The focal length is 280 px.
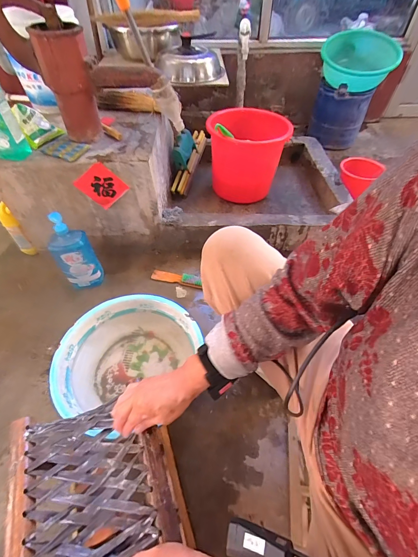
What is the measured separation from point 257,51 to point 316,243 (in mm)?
1935

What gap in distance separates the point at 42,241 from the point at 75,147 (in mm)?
408

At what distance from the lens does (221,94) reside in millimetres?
1793

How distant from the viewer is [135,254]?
3.602 feet

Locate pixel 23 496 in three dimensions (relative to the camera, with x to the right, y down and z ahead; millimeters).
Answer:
(-263, 308, 398)

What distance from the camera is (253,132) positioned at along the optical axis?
1248mm

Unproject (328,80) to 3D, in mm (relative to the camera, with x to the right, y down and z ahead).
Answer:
(658, -1088, 1545)

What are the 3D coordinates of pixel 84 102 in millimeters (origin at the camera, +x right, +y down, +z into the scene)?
(-364, -515, 824)

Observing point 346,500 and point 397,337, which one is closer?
point 397,337

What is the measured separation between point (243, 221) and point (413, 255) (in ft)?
2.76

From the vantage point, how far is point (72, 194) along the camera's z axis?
2.983 ft

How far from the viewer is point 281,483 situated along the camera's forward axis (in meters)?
0.63

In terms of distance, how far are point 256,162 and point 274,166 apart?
2.94 inches

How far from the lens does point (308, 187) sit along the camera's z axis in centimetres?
136.0

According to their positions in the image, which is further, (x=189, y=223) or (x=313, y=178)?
(x=313, y=178)

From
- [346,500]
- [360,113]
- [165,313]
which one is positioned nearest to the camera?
[346,500]

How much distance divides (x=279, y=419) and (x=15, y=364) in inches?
29.51

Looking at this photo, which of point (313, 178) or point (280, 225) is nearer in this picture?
point (280, 225)

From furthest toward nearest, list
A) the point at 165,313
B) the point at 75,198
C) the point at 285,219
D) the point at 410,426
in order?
1. the point at 285,219
2. the point at 75,198
3. the point at 165,313
4. the point at 410,426

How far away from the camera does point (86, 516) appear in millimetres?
391

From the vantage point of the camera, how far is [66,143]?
877 millimetres

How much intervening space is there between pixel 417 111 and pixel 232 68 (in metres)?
1.33

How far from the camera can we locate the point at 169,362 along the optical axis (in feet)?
2.58
